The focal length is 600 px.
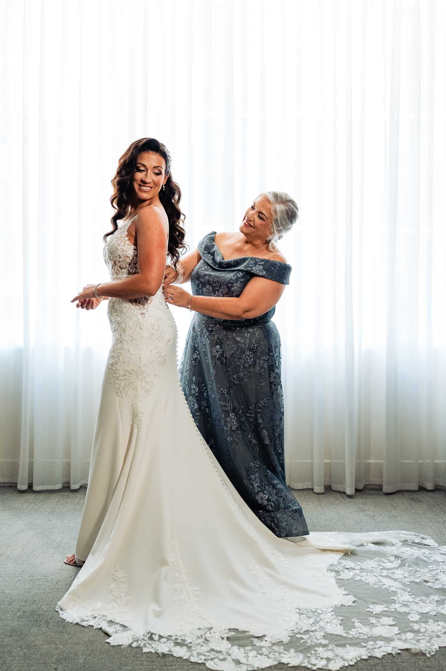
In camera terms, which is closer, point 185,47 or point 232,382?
point 232,382

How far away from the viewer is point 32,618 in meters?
2.12

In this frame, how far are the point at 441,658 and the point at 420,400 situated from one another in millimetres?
2083

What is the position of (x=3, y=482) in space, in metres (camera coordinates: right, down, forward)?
(-1.37, 0.91, 3.74)

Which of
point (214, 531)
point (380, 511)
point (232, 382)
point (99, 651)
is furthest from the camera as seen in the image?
point (380, 511)

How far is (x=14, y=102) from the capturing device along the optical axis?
3613 millimetres

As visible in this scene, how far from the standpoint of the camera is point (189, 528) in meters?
2.25

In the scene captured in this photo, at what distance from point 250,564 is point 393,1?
3.27 meters

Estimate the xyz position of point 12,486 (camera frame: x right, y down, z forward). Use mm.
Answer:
(-1310, 939, 3736)

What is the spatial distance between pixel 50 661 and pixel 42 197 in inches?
101

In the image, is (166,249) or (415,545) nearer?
(166,249)

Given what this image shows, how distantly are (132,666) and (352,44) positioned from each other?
11.4ft

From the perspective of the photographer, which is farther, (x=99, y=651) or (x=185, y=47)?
(x=185, y=47)

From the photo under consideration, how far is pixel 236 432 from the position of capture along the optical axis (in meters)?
2.74

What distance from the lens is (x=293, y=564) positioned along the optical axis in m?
2.44

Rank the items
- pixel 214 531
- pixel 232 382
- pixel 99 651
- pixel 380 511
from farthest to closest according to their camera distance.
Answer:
1. pixel 380 511
2. pixel 232 382
3. pixel 214 531
4. pixel 99 651

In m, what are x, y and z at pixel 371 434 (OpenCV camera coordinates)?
(0.95, 0.64, 3.83)

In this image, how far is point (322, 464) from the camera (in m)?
3.68

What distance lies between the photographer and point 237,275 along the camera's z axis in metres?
2.70

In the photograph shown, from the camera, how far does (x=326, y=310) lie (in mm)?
3738

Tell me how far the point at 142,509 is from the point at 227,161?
2.19 meters

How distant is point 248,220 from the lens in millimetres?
2746

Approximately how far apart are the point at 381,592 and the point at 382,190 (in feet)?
7.82
